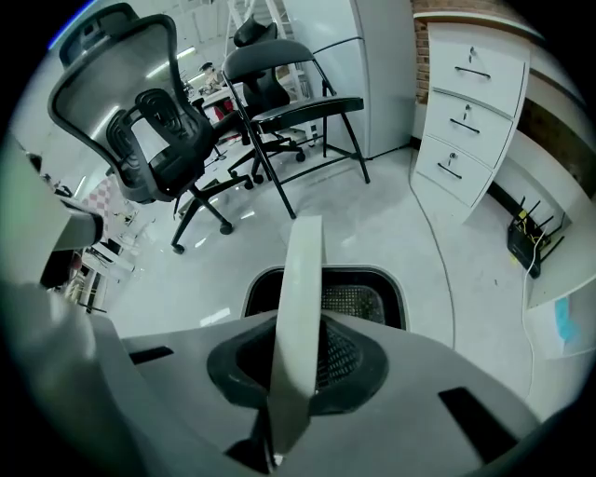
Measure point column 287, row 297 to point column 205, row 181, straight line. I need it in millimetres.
That's roughly 1848 mm.
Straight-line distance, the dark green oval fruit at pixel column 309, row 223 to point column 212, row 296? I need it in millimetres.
This photo doesn't show any dark green oval fruit.
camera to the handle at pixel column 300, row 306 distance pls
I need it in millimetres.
The depth is 88 mm.
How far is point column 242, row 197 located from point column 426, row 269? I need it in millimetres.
Looks like 1031 mm.
